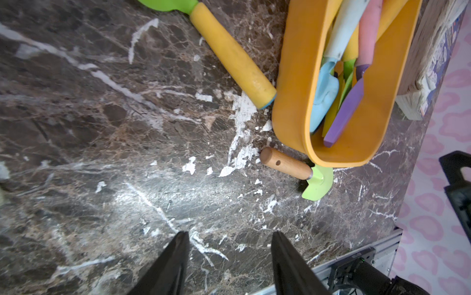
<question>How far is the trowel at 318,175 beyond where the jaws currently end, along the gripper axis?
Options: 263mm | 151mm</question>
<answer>151mm</answer>
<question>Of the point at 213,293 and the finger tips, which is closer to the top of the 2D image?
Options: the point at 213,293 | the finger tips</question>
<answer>the finger tips</answer>
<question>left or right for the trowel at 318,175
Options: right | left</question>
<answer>right</answer>
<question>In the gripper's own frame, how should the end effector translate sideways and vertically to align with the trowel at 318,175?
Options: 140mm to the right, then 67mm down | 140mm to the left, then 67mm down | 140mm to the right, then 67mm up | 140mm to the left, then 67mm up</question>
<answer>140mm to the right, then 67mm down</answer>
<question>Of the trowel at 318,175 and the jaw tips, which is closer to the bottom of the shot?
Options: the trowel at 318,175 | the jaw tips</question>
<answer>the jaw tips</answer>
